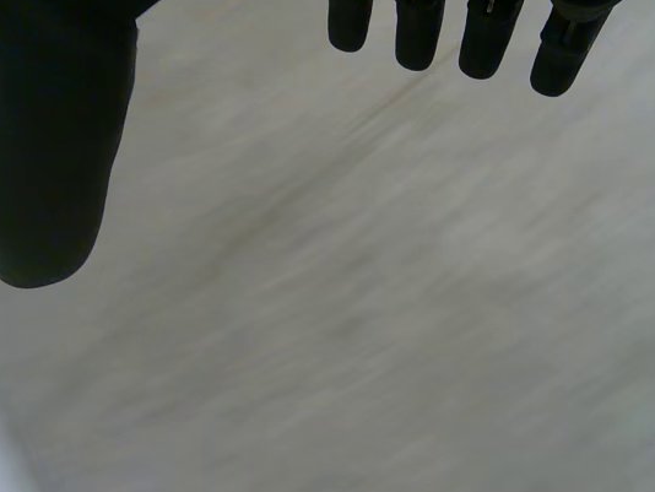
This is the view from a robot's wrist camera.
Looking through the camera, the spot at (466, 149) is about 668 mm away.
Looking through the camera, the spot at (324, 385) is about 550 mm away.
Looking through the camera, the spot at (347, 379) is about 551 mm away.
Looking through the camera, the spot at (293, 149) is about 685 mm away.
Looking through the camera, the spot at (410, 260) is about 606 mm away.
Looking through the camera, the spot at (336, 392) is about 546 mm away.
